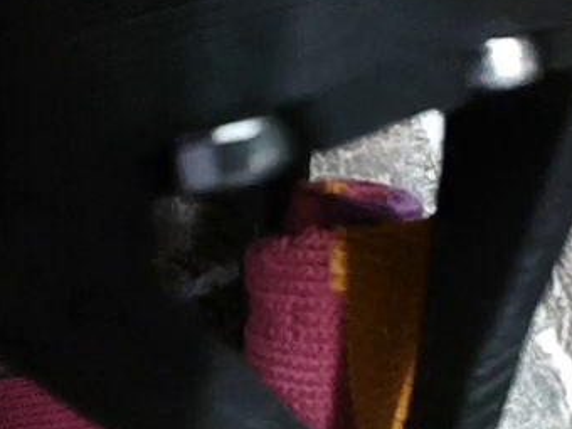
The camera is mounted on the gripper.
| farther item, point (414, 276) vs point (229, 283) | Point (229, 283). |
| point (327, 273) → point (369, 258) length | 0.6 cm. |
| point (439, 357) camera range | 6.5 cm. |
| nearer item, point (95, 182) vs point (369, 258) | Point (95, 182). |
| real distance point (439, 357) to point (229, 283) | 5.9 cm. |
